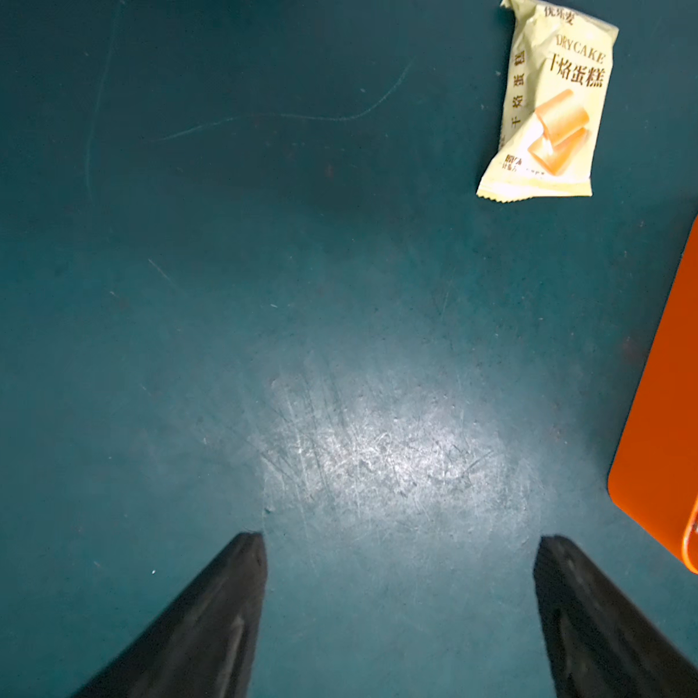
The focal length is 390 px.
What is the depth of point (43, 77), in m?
0.14
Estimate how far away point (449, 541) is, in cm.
22.2
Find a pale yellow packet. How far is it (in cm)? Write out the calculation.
Pixel: (561, 56)
Edges: (505, 99), (601, 111)
Size in the image = √((601 - 505)² + (111 - 99)²) = 97 px
Actual size ≈ 4.2 cm
Distance from the camera = focal length × actual size / size in the image = 390 × 4.2 / 97 = 16.9 cm
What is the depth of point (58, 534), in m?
0.18
